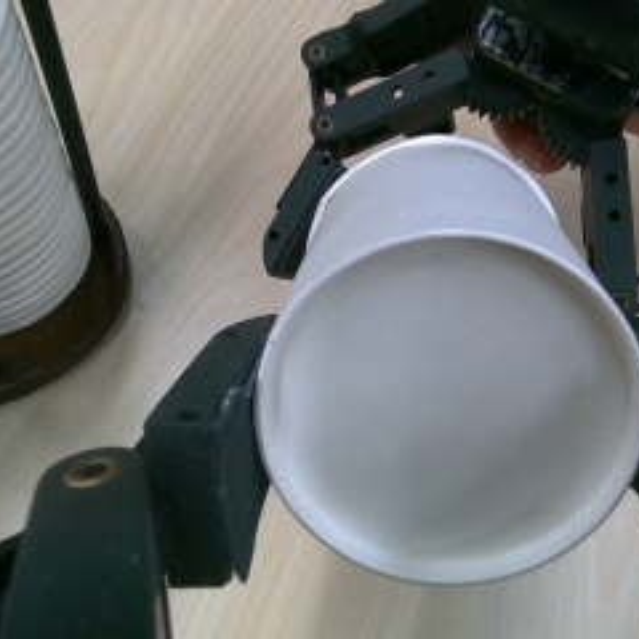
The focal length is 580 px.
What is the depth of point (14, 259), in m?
0.178
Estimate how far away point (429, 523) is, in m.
0.086
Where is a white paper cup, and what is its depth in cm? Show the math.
Position in the image: (453, 392)
Opposite edges: (274, 480), (589, 275)
Apparent size = √((589 - 274)² + (480 - 275)²) = 376 px
Real size ≈ 5.2 cm
Depth = focal length · real size / apparent size = 580 · 5.2 / 376 = 8.0 cm
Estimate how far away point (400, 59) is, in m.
0.183
